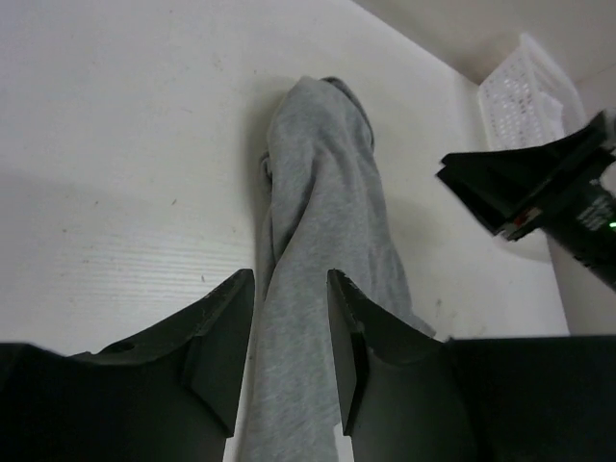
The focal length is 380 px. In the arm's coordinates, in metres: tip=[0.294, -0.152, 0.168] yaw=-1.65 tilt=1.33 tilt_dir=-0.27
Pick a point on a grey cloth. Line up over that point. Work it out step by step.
Grey cloth: pixel (318, 211)
Going straight down, the gripper lands at: (164, 326)
Error right in the picture ≈ 0.102 m
Error up in the picture ≈ 0.100 m
Picture right, in the arm's axes = (cos(yaw), sin(yaw)) = (cos(-1.65), sin(-1.65)) = (-0.079, -0.997)
Picture up, in the arm's axes = (-sin(yaw), cos(yaw)) = (0.997, -0.079)
Move = error right × picture right + error up × picture up = 0.102 × (-0.079, -0.997) + 0.100 × (0.997, -0.079) = (0.092, -0.110) m
New position = tip + move = (0.294, -0.152) + (0.092, -0.110) = (0.386, -0.262) m
Length of the move = √(0.092² + (-0.110)²) = 0.143 m
Lined up to begin with (within 0.02 m)? 0.143 ≥ 0.02, so no
